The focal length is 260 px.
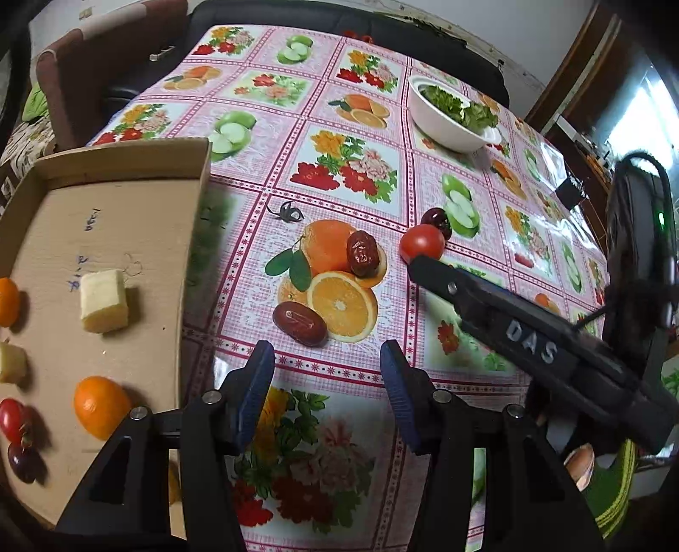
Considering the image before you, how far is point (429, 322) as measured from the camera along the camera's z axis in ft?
0.57

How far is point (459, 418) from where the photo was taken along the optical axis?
0.210 ft

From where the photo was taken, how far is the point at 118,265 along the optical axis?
0.433 feet

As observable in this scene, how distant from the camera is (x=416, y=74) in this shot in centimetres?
32.9

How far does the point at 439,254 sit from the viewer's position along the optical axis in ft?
0.58

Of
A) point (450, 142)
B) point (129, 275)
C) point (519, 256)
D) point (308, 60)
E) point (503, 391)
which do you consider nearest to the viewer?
point (129, 275)

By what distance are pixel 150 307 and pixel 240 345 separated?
6.1 cm

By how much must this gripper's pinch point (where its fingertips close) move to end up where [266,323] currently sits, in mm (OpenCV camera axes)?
(-35, -8, 18)

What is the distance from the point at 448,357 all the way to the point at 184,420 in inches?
6.50

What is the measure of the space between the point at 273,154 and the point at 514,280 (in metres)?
0.27

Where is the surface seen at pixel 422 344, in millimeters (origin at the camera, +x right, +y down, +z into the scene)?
(65, 45, 165)

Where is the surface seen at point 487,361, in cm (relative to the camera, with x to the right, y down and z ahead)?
(12.7, 6.5, 17.0)

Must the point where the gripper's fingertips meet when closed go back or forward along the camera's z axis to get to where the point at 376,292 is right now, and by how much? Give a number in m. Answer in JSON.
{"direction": "forward", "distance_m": 0.044}

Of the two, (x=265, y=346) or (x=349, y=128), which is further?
(x=349, y=128)

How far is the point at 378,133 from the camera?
263 millimetres

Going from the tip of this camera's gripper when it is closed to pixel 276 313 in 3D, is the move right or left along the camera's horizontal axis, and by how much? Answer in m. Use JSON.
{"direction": "left", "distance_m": 0.027}

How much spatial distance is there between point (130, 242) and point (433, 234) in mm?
213

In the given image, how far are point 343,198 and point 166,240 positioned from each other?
139mm

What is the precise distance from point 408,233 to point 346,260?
0.163ft

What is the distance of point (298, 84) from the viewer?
0.923 ft

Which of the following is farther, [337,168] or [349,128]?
[349,128]

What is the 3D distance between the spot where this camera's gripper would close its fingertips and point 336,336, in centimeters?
2.5

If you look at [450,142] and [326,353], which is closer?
[326,353]

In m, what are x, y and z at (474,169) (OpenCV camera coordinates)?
(0.196, -0.144, 0.285)

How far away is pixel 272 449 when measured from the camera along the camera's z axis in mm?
117

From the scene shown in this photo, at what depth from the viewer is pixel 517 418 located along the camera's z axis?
0.06 meters

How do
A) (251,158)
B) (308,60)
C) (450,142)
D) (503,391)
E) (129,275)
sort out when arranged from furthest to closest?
(308,60)
(450,142)
(251,158)
(503,391)
(129,275)
